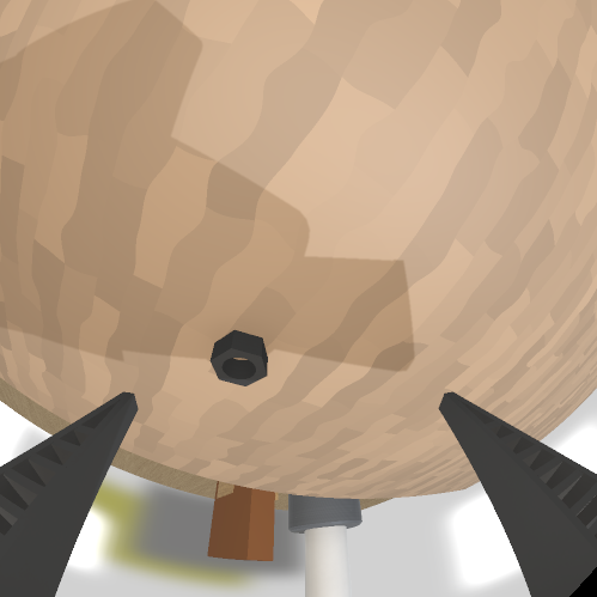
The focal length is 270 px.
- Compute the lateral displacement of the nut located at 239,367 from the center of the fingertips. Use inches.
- Left 0.7 inches
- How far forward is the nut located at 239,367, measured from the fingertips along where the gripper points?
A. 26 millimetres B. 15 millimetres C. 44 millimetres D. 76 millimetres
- B.
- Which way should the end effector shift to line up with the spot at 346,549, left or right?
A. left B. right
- B.
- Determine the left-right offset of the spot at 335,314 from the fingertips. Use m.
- Right 0.011 metres
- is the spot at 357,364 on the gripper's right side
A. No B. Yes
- B.
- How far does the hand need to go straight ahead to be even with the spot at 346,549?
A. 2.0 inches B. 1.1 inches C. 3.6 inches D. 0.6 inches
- A.
